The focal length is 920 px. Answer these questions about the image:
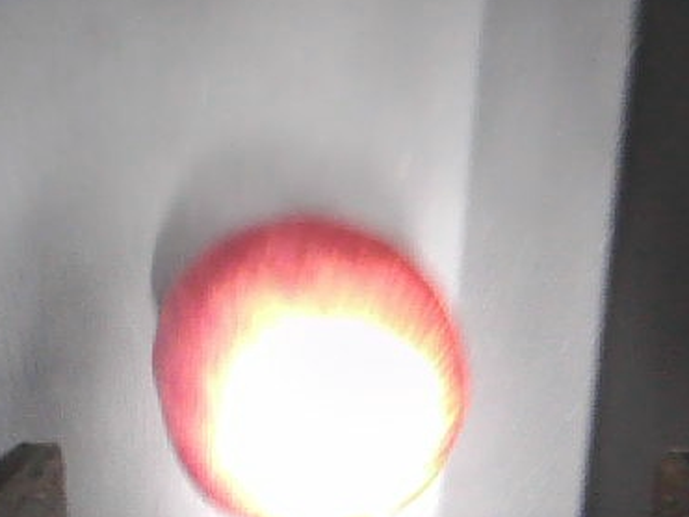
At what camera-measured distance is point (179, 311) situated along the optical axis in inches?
8.34

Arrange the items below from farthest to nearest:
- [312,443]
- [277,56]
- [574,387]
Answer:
[574,387] → [277,56] → [312,443]

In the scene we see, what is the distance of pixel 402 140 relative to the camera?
10.32 inches

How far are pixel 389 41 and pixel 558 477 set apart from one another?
14.0 centimetres

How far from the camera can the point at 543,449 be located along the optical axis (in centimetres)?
28.0

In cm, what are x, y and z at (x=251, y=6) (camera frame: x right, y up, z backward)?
(-2.5, 6.8, -25.2)

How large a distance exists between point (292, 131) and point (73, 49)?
0.061m

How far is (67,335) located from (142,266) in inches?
1.09

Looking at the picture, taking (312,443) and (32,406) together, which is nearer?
(312,443)

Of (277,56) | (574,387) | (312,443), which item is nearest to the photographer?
(312,443)

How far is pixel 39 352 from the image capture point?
256 mm

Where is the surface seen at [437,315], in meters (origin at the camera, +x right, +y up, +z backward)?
(0.022, -0.013, -0.219)

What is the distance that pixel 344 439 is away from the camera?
0.204m

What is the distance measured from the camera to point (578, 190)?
27.1 cm

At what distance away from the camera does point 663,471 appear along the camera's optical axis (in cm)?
11.5

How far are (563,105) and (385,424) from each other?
116 millimetres

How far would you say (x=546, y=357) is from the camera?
0.277m

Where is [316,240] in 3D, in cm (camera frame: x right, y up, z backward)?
(-0.6, 0.4, -21.6)

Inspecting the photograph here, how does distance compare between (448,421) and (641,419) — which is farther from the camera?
(641,419)

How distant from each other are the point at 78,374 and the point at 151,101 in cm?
7.8

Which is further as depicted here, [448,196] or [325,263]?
[448,196]

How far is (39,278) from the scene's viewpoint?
253mm

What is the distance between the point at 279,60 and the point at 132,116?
0.042 meters
